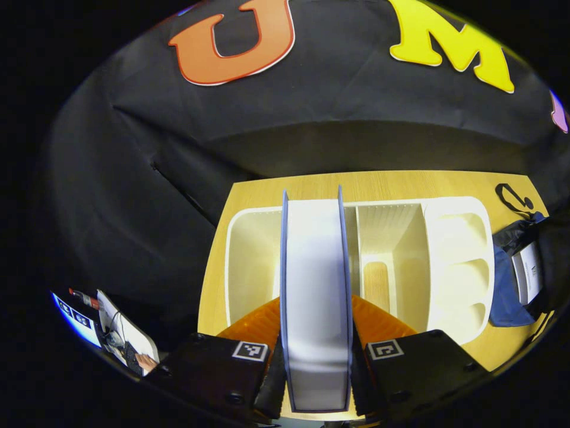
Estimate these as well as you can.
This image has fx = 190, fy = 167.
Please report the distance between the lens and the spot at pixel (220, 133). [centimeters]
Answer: 42.4 cm
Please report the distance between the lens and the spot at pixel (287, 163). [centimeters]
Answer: 48.7 cm
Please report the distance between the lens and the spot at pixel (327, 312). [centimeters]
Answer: 9.9 cm
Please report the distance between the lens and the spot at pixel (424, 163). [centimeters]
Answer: 38.1 cm
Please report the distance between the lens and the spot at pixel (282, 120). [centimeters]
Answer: 37.3 cm
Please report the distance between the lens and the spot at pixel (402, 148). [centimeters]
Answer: 36.3 cm
